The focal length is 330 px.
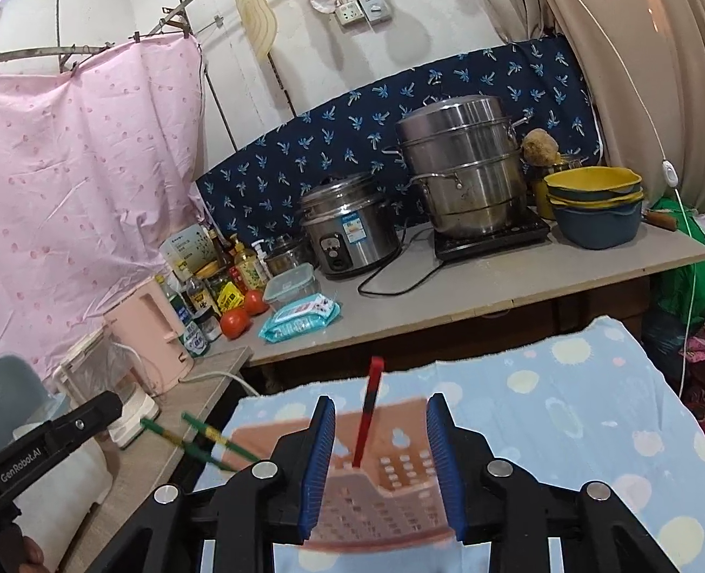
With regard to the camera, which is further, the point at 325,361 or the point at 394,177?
the point at 394,177

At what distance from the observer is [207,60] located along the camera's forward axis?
1.08m

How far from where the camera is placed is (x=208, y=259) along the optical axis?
1.21 meters

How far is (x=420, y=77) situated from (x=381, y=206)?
0.46 m

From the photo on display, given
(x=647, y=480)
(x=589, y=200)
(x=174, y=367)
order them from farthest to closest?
(x=174, y=367) > (x=589, y=200) > (x=647, y=480)

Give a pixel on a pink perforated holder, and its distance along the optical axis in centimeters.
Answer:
(378, 506), 22.2 centimeters

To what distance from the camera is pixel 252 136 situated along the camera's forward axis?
47.19 inches

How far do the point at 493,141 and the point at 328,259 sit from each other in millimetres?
521

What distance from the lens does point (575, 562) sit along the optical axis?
0.04 meters

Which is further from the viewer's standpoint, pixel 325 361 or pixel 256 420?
pixel 325 361

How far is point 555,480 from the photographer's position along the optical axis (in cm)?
24.5

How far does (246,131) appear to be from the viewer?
1193 mm

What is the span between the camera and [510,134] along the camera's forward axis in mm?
648

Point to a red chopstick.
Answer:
(370,409)

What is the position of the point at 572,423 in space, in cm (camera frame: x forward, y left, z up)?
(29.6, -24.9, -15.1)

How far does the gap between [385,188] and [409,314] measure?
623mm

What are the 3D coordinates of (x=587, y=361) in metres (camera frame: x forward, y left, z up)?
(0.367, -0.320, -0.095)

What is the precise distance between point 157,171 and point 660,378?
1397 mm

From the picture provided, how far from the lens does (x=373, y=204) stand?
0.89 metres
